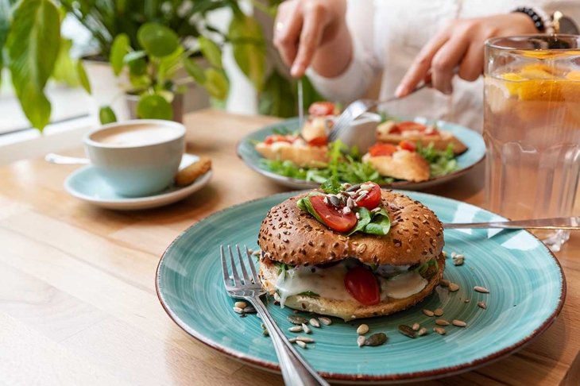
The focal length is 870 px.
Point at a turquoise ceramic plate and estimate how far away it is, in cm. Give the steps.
Location: (337, 341)
Endpoints: (159, 294), (562, 303)
Size in the image = sqrt((562 - 159)^2 + (303 - 294)^2) = 403 px
Actual size ≈ 27.4 cm
Distance = focal length * actual size / size in the image = 870 * 27.4 / 403 = 59.2 cm
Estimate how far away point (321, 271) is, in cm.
60.5
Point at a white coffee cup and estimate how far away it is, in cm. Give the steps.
Location: (137, 155)
Endpoints: (89, 157), (183, 151)
Size in the image = sqrt((183 - 89)^2 + (157 - 151)^2) = 94 px
Actual size ≈ 9.0 cm
Distance = focal length * actual size / size in the image = 870 * 9.0 / 94 = 83.3 cm
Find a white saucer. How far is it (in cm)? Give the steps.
Location: (110, 199)
Endpoints: (66, 190), (209, 180)
Size in the image = sqrt((209 - 66)^2 + (190 - 180)^2) = 143 px
Actual size ≈ 13.9 cm
Distance = focal length * actual size / size in the image = 870 * 13.9 / 143 = 84.6 cm
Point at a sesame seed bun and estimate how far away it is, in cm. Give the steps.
Location: (368, 248)
Endpoints: (258, 237), (442, 234)
Size in the image = sqrt((442 - 258)^2 + (237 - 234)^2) = 184 px
Actual size ≈ 12.6 cm
Distance = focal length * actual size / size in the image = 870 * 12.6 / 184 = 59.6 cm
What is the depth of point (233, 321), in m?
0.587
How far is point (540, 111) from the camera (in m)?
0.690
